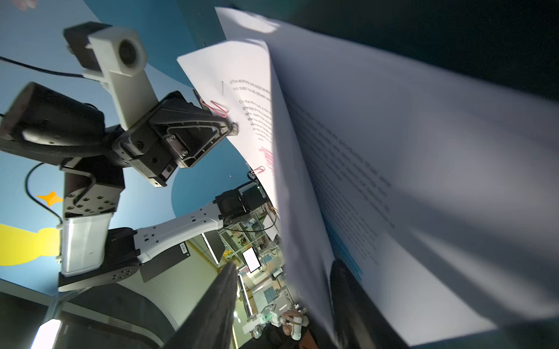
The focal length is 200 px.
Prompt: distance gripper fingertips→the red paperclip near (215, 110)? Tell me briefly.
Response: 6.9 inches in a straight line.

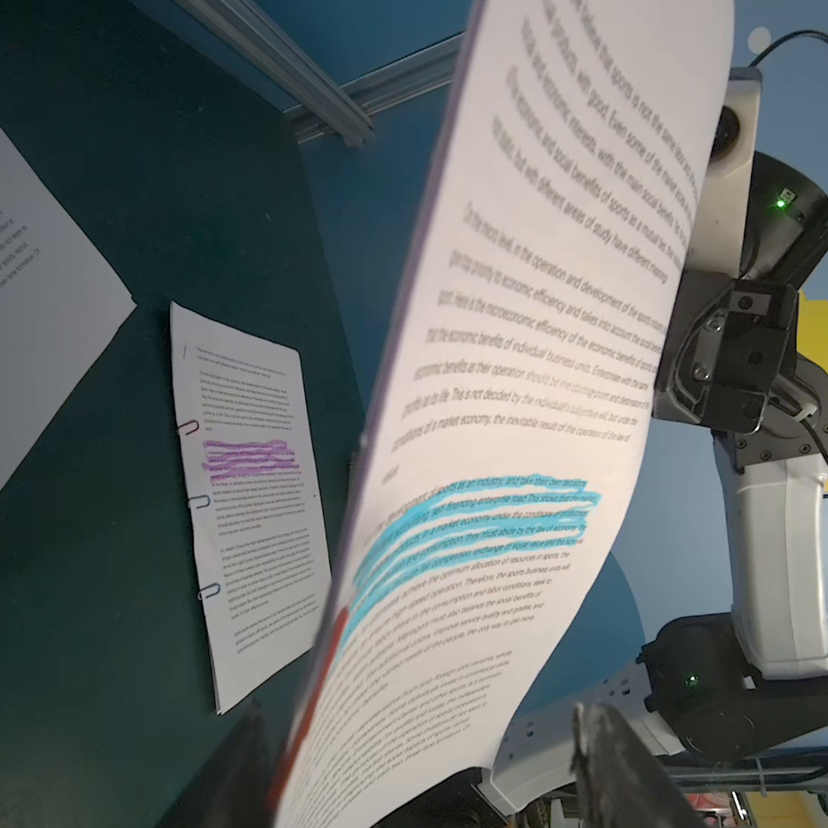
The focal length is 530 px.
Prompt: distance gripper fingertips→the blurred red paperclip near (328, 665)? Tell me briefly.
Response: 1.1 inches in a straight line.

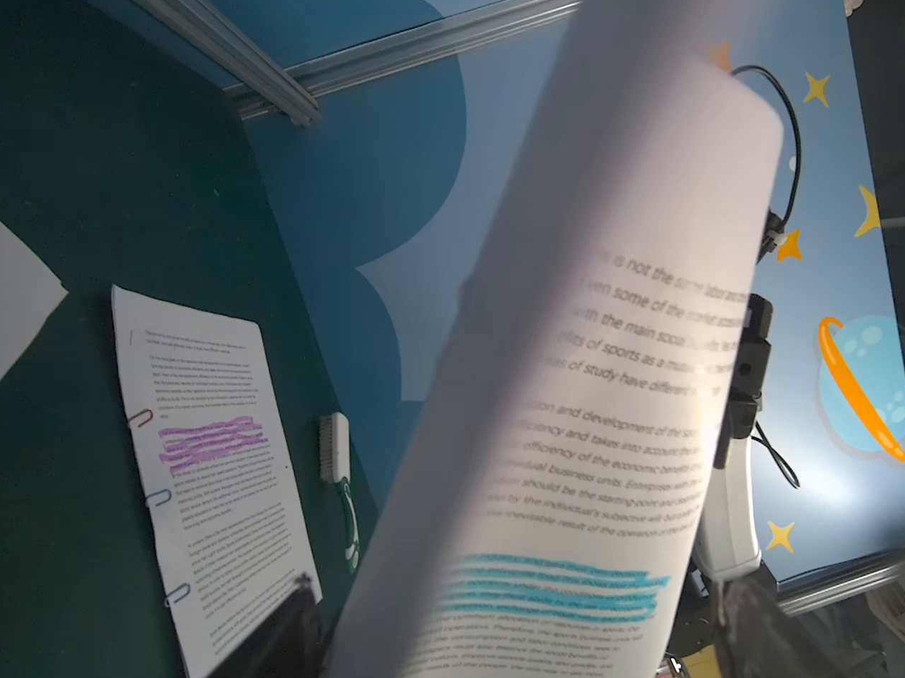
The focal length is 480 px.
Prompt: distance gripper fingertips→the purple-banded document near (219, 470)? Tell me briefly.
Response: 16.5 inches in a straight line.

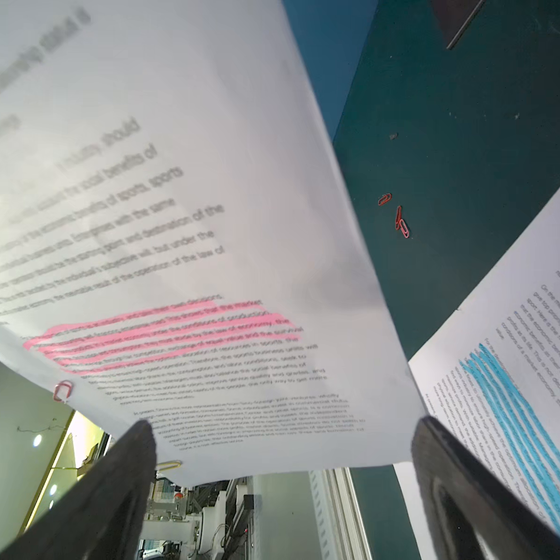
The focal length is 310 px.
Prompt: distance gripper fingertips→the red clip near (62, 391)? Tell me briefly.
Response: 6.3 inches in a straight line.

